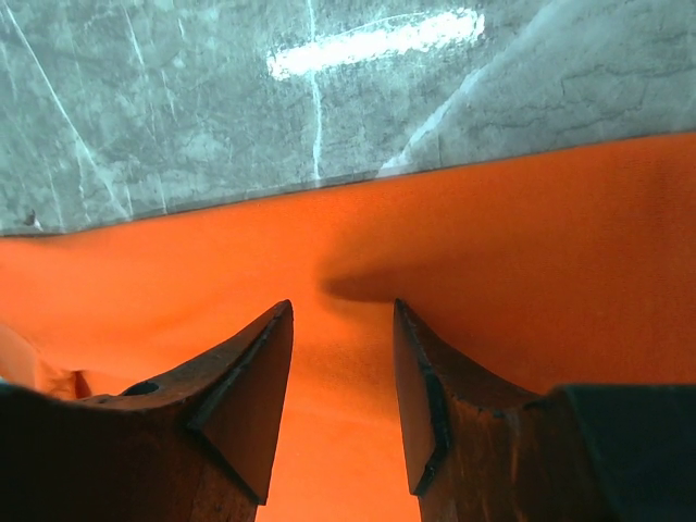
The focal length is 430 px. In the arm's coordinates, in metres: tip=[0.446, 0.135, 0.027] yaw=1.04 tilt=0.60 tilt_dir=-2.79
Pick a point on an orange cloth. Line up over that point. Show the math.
Orange cloth: pixel (549, 263)
Spot straight below the gripper: (352, 300)
Error right in the picture ≈ 0.061 m
Error up in the picture ≈ 0.032 m
Picture right, in the arm's axes = (cos(yaw), sin(yaw)) = (cos(1.04), sin(1.04)) = (0.506, 0.862)
Picture up, in the arm's axes = (-sin(yaw), cos(yaw)) = (-0.862, 0.506)
Move = error right × picture right + error up × picture up = 0.061 × (0.506, 0.862) + 0.032 × (-0.862, 0.506) = (0.003, 0.069) m
Goal = tip + move = (0.446, 0.135) + (0.003, 0.069) = (0.449, 0.204) m
Length of the move = √(0.003² + 0.069²) = 0.069 m
Lined up to begin with (within 0.02 m)? 0.069 ≥ 0.02, so no
